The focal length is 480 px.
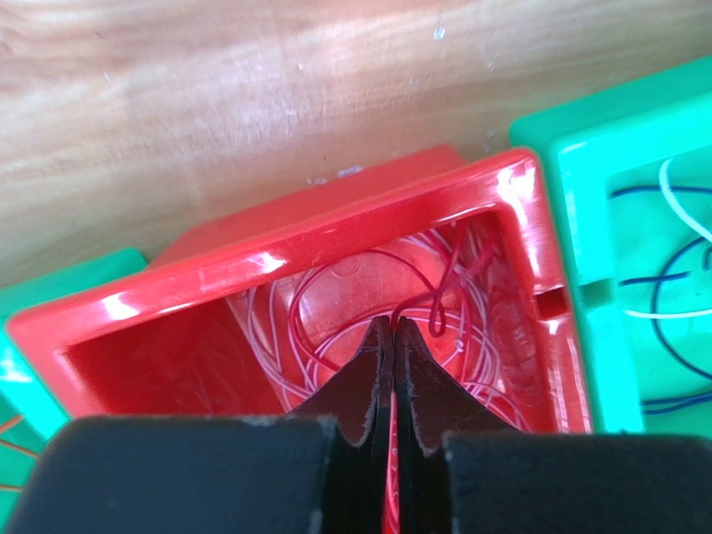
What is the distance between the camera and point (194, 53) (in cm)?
16.1

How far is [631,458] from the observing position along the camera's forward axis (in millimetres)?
30

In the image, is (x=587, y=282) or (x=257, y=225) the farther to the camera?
(x=257, y=225)

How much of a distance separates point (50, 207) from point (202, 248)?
7.2 centimetres

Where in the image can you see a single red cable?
(437, 297)

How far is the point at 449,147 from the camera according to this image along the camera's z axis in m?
0.166

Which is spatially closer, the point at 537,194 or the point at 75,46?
the point at 537,194

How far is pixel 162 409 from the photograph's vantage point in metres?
0.135

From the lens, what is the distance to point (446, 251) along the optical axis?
7.13 inches

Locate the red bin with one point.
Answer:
(283, 249)

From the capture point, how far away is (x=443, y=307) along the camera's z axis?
0.190 metres

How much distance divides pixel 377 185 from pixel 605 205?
2.96 inches

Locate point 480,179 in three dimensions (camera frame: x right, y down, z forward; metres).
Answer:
(0.025, -0.017, 0.093)

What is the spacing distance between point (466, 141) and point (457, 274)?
1.98 inches

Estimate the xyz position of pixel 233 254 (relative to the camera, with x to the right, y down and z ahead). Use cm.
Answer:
(-2.5, -0.3, 10.3)

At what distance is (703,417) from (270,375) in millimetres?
192

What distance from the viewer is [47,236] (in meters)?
0.190

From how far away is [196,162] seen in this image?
175 millimetres

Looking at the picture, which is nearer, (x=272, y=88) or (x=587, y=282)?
(x=587, y=282)
